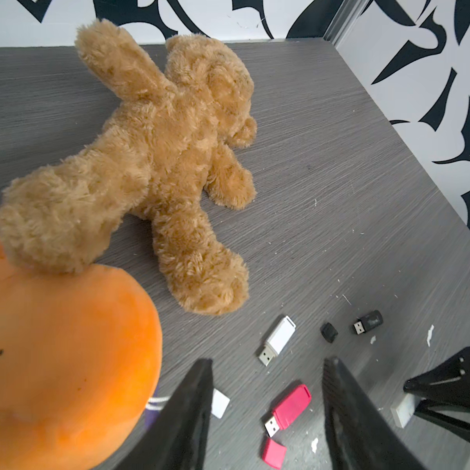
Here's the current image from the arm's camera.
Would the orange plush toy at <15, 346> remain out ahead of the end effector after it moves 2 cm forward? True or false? True.
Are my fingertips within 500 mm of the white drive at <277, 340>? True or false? True.
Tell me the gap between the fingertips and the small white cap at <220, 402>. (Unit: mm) That's about 181 mm.
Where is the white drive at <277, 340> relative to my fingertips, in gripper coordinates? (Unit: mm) Move 15 mm right, 144 mm down and 140 mm forward.
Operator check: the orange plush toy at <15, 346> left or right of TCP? My answer: left.
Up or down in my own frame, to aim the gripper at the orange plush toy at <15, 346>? It's down in the gripper's frame.
